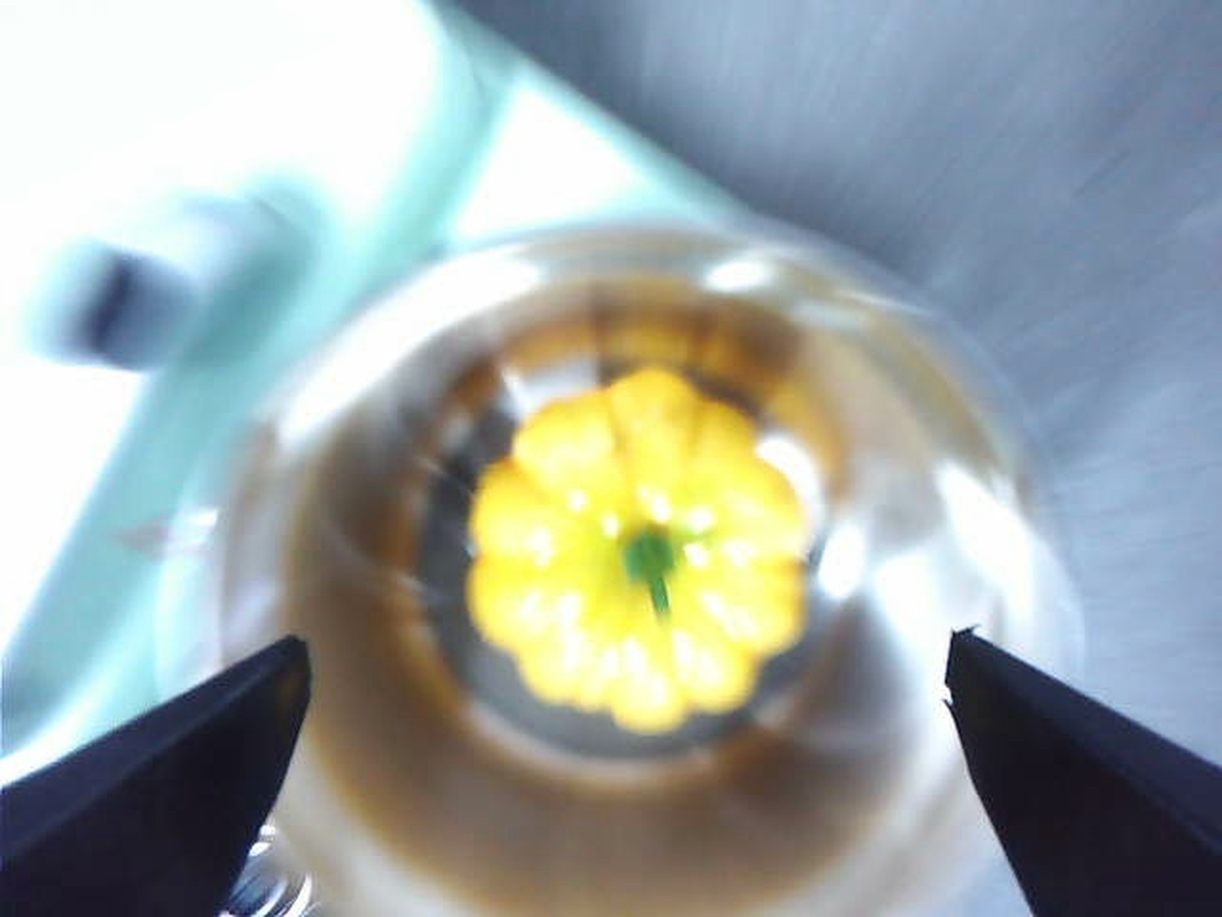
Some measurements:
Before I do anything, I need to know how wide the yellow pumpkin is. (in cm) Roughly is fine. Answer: 8 cm
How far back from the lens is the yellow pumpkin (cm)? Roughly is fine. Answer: 19 cm
